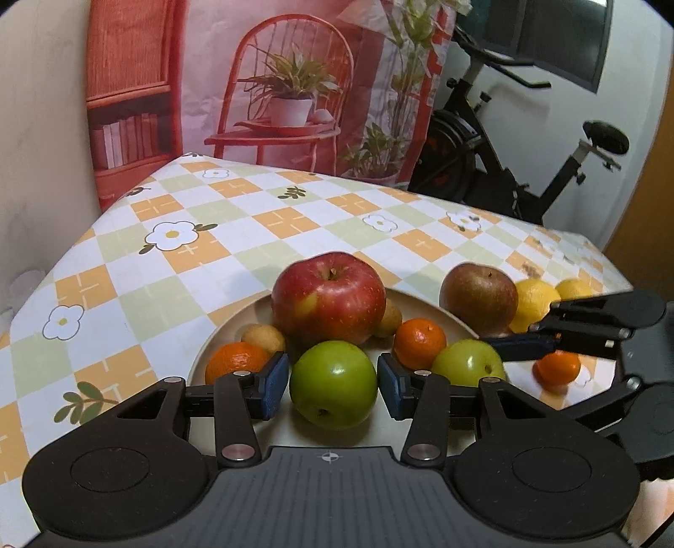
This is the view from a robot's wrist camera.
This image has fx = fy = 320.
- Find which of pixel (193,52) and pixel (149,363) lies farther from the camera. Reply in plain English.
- Pixel (193,52) sits farther back.
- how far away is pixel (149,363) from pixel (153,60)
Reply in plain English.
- roughly 62.1 cm
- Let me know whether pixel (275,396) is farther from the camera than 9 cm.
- Yes
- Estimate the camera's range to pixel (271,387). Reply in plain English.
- About 11.2 cm from the camera.
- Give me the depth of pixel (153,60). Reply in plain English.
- Close to 44.1 cm.
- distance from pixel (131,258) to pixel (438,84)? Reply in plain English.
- roughly 131.9 cm
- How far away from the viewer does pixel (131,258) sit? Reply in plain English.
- It's roughly 24.6 cm from the lens.
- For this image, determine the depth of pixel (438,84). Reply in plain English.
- Depth: 106.9 cm.
